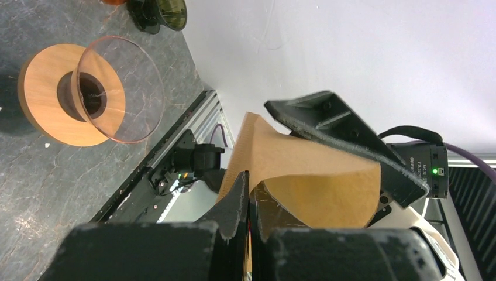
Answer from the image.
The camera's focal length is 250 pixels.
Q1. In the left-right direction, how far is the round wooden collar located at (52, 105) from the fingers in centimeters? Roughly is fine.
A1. left 21 centimeters

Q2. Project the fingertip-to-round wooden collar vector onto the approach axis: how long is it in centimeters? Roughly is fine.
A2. 12 centimeters

